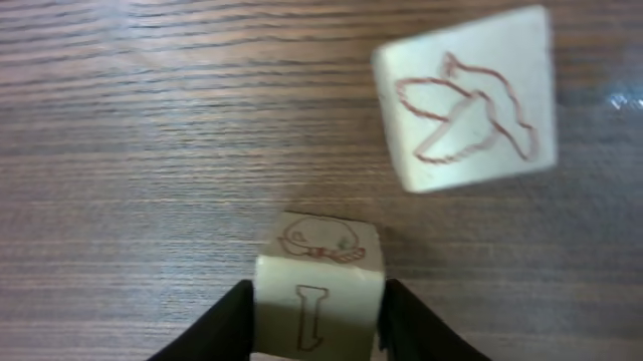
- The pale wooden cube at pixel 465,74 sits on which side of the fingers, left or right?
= right
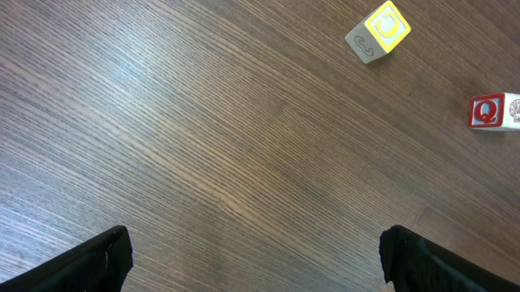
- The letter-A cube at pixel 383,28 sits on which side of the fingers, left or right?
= right
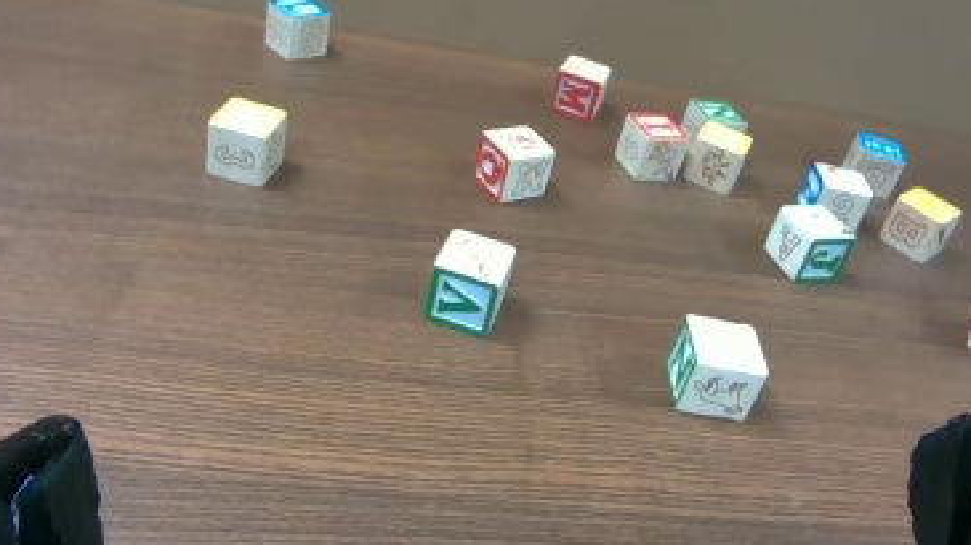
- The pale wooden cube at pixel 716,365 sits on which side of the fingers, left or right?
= right
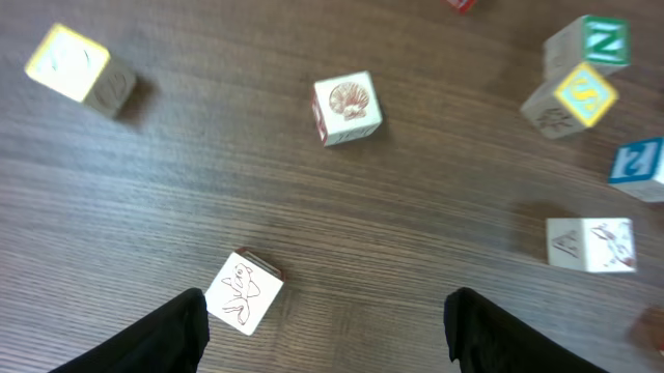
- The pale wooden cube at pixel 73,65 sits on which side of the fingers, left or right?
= left
